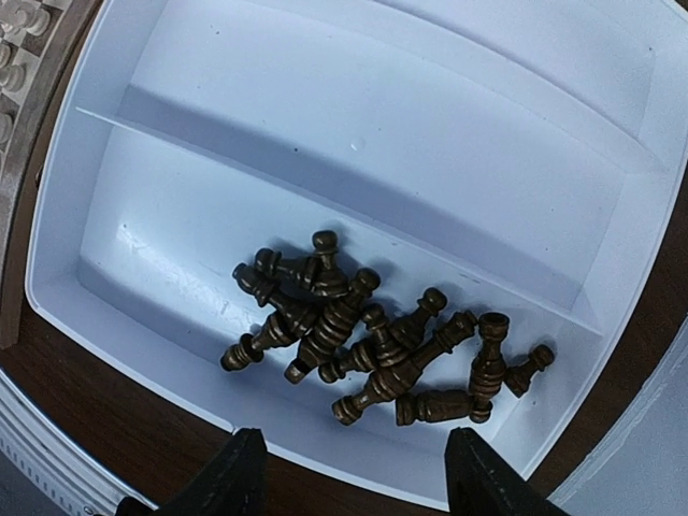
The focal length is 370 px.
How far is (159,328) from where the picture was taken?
175 mm

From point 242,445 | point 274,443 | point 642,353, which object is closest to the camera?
point 242,445

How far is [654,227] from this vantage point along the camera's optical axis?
0.118 meters

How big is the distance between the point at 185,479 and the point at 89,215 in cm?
18.2

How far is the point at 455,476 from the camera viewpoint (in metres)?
0.088

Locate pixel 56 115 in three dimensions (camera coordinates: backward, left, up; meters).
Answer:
(-0.150, 0.166, 0.079)

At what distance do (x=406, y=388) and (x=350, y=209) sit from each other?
0.084 m

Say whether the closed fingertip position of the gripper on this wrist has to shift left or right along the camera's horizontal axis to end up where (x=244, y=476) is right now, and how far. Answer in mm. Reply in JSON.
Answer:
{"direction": "left", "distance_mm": 28}

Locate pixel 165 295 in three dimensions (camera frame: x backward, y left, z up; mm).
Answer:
(-173, 96, -21)

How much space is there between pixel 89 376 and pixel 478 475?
23.8 cm

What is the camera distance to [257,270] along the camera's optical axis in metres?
0.159

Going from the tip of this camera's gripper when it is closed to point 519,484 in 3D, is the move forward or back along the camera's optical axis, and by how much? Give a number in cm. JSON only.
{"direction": "back", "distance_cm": 3.1}

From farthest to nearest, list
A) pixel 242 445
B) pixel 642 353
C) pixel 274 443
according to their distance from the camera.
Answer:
pixel 642 353 → pixel 274 443 → pixel 242 445

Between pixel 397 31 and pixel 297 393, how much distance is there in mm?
179

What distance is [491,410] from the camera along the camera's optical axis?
0.170m

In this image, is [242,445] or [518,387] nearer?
[242,445]

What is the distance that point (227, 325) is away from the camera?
0.173 m

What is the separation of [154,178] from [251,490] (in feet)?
0.486

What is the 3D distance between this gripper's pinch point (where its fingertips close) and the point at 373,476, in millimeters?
68

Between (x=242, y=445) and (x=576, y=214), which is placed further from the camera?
(x=576, y=214)

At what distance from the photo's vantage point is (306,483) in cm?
19.0

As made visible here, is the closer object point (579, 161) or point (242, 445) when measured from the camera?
point (242, 445)

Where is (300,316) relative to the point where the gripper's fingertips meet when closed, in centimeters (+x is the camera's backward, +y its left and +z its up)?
(-6.3, 2.3, 2.8)

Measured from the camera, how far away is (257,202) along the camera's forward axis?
16.1 centimetres

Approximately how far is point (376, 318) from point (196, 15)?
17.6cm

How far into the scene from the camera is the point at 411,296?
0.162m

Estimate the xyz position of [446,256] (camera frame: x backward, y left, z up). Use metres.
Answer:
(-0.157, -0.043, -0.001)
